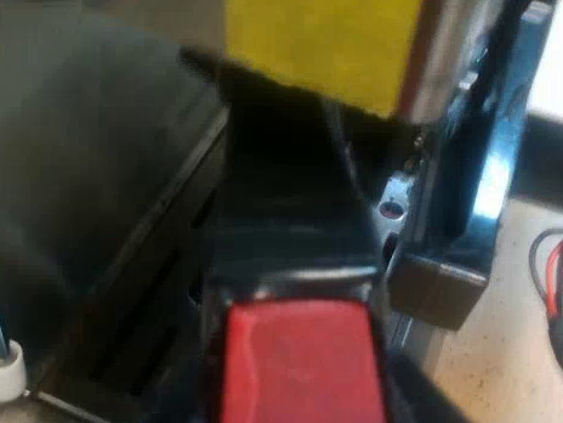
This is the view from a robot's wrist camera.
> I need to know which is nearer the camera, the pale counter @ (500, 377) or the spot at (94, 410).
spot at (94, 410)
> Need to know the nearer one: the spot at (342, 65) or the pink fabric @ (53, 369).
not in this picture
> camera to the dark bracket @ (475, 207) distance pls
Use centimetres. Digits only.
16.0
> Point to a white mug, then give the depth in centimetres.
can't see any white mug
> Camera-to-spot at (45, 388) range in centimetres? Digits only.
24.8
